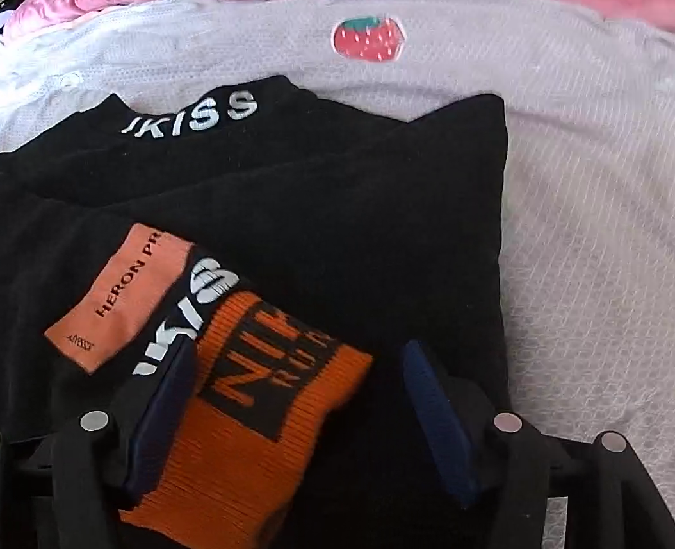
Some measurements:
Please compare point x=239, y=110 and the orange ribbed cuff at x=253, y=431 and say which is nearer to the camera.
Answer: The orange ribbed cuff at x=253, y=431, it seems.
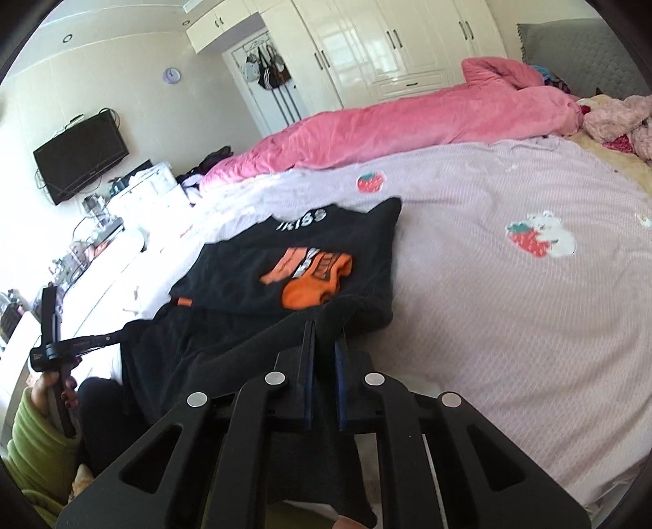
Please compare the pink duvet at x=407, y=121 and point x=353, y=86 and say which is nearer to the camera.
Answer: The pink duvet at x=407, y=121, it seems.
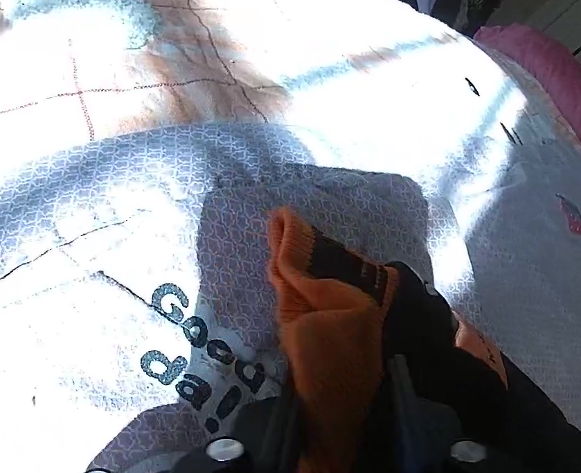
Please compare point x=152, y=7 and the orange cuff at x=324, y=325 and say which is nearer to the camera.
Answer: The orange cuff at x=324, y=325, it seems.
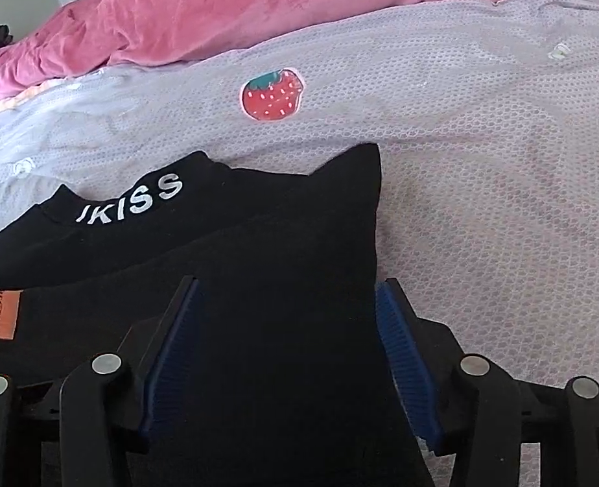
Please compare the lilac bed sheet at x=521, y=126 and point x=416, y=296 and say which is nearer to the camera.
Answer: Point x=416, y=296, it seems.
